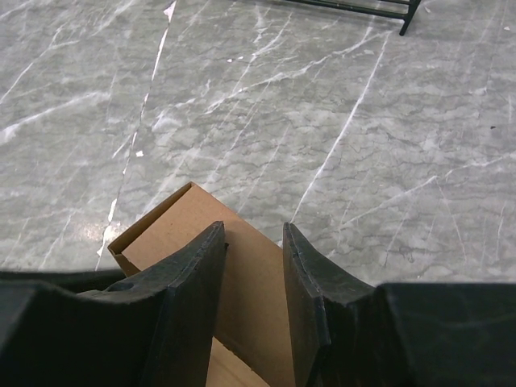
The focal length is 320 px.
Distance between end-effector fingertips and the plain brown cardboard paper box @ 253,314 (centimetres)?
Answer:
3.7
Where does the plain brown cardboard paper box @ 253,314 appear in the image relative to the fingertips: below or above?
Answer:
below
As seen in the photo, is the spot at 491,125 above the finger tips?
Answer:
yes
